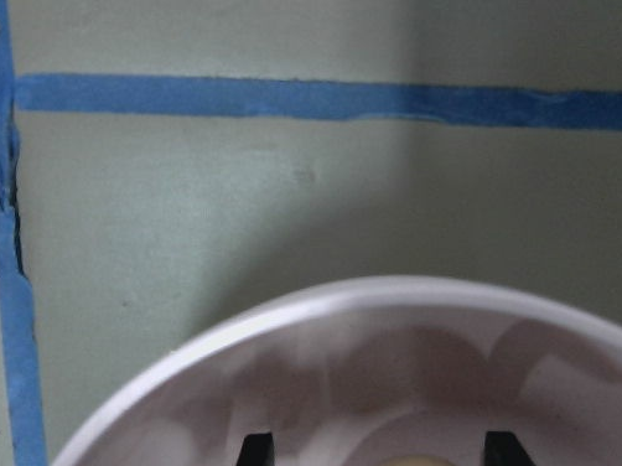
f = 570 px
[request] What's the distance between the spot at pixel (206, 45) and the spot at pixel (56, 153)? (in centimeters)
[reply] 5.0cm
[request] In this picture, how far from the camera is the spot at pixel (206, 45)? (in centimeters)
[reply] 15.2cm
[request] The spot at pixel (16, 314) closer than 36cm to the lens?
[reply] yes
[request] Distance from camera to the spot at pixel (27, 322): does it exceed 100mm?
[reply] yes
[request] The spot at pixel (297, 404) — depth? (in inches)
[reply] 6.6in
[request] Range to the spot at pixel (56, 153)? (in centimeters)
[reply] 15.9cm
